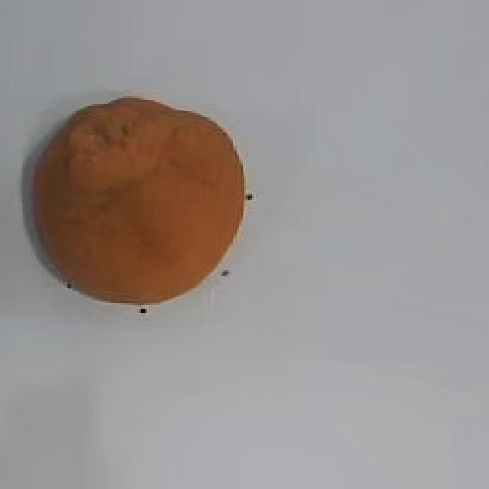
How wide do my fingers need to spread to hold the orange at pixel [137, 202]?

8.9 centimeters

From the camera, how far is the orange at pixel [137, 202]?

37.9 centimeters

